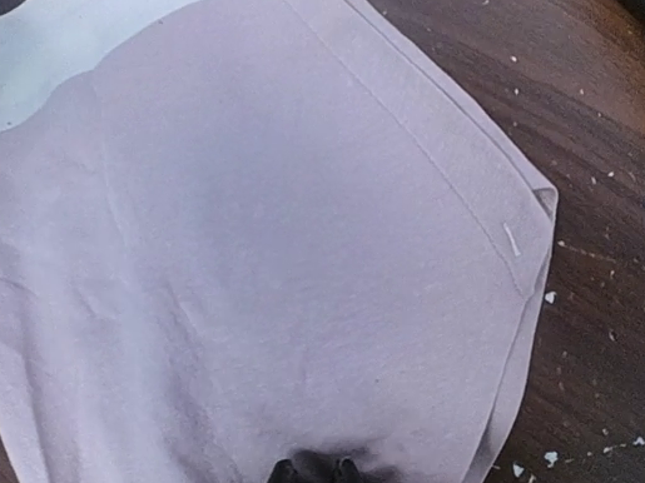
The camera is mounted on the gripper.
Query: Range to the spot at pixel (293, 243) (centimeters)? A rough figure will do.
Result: Looks like 10 cm.
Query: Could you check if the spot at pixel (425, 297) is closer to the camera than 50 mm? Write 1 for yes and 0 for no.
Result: 0
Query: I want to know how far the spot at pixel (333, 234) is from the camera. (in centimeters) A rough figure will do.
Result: 10 cm, roughly.
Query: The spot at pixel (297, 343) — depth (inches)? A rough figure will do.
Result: Maybe 4 in.
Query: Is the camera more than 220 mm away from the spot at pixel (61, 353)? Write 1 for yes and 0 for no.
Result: 0
